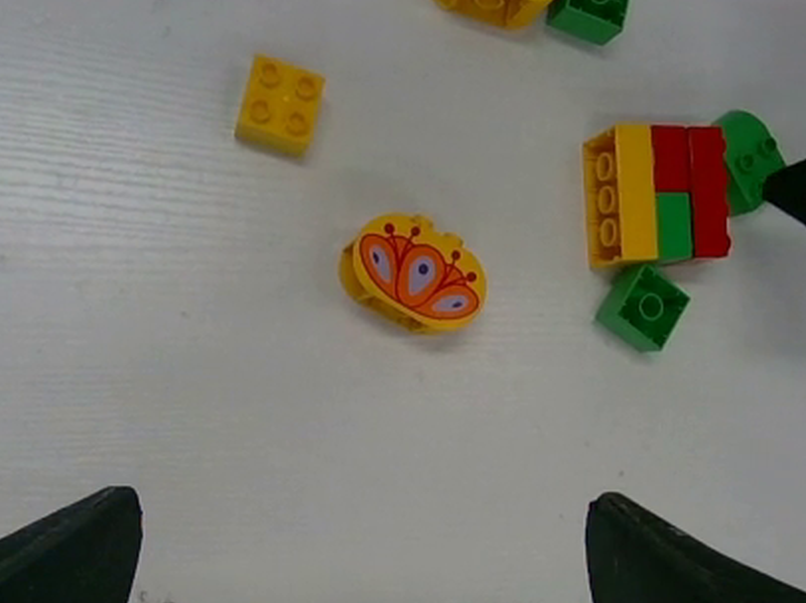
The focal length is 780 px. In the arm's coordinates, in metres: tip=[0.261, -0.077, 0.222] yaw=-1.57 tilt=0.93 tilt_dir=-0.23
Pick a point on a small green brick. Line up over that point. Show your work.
Small green brick: at (642, 308)
Where the gripper would land: (239, 460)
Offset right in the image ≈ 0.196 m
Offset up in the image ≈ 0.074 m
Image right, in the arm's axes = (cos(yaw), sin(yaw)) = (cos(-1.57), sin(-1.57)) = (0.001, -1.000)
Image up, in the arm's axes = (-sin(yaw), cos(yaw)) = (1.000, 0.001)
Move = offset right * image right + offset up * image up = 0.196 * (0.001, -1.000) + 0.074 * (1.000, 0.001) = (0.074, -0.196) m
New position = tip + move = (0.261, -0.077) + (0.074, -0.196) = (0.335, -0.273) m
Length of the move = sqrt(0.074^2 + (-0.196)^2) = 0.210 m
Lined up already (within 0.02 m)? 0.210 >= 0.02, so no
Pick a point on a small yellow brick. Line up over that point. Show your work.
Small yellow brick: at (280, 102)
Where the gripper would land: (239, 460)
Offset right in the image ≈ 0.014 m
Offset up in the image ≈ 0.152 m
Image right, in the arm's axes = (cos(yaw), sin(yaw)) = (cos(-1.57), sin(-1.57)) = (0.001, -1.000)
Image up, in the arm's axes = (-sin(yaw), cos(yaw)) = (1.000, 0.001)
Move = offset right * image right + offset up * image up = 0.014 * (0.001, -1.000) + 0.152 * (1.000, 0.001) = (0.152, -0.014) m
New position = tip + move = (0.261, -0.077) + (0.152, -0.014) = (0.413, -0.091) m
Length of the move = sqrt(0.152^2 + (-0.014)^2) = 0.153 m
Lined up already (within 0.02 m)? 0.153 >= 0.02, so no
